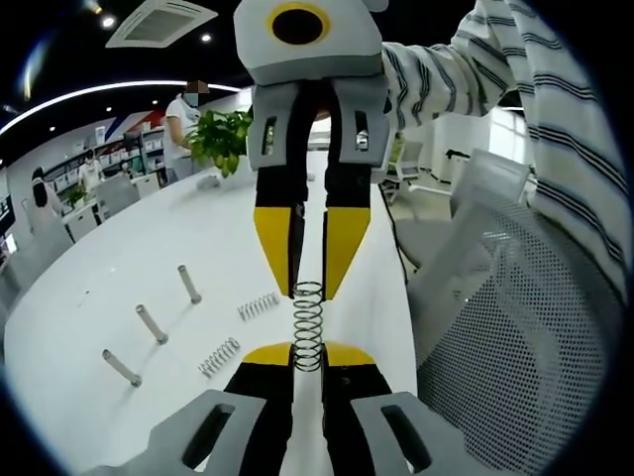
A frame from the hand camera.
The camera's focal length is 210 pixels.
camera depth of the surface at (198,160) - 694 millimeters
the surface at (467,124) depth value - 2791 millimeters
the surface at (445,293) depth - 219 millimeters
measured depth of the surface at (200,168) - 1331 millimeters
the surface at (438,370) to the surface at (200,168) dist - 1681 millimeters
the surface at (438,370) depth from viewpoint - 174 millimeters
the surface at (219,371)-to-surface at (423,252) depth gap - 653 millimeters
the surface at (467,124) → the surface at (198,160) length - 4642 millimeters
